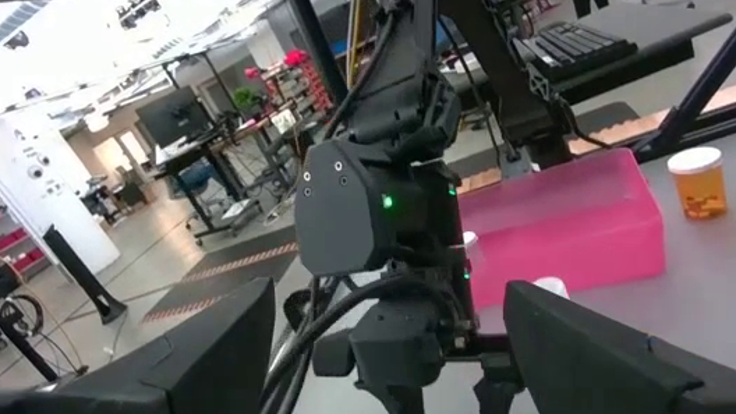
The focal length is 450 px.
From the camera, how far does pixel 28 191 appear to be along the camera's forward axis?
173.72 inches

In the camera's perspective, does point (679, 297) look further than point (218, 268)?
No

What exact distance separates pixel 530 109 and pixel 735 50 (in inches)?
9.51

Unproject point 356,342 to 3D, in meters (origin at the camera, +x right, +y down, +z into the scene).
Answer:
(-0.007, 0.081, 0.268)

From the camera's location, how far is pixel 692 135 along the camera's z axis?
24.46 inches

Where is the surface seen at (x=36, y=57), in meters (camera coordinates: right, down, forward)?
(-3.317, -1.494, 4.390)

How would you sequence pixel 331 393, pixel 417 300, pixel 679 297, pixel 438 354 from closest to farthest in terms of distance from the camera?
pixel 438 354 < pixel 417 300 < pixel 679 297 < pixel 331 393

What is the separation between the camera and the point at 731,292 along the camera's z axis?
392mm

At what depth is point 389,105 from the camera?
30.3 centimetres

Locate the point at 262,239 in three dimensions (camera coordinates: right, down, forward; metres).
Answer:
(-0.909, 0.278, 3.852)

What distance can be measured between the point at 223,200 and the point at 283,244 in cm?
167.8

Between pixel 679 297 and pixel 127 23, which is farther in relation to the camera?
pixel 127 23

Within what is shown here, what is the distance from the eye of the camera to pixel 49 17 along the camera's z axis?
13.912 ft

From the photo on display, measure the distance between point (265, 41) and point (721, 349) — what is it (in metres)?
5.30

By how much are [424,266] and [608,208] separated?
1.296ft

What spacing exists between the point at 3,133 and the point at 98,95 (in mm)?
978

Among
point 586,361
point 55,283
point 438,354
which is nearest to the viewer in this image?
point 586,361

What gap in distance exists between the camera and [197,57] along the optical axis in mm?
4957

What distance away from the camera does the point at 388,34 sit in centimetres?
32.5

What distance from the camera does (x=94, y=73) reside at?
4.75 m

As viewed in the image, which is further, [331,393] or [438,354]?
[331,393]

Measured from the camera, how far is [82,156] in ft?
16.58

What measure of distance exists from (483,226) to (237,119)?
4427mm
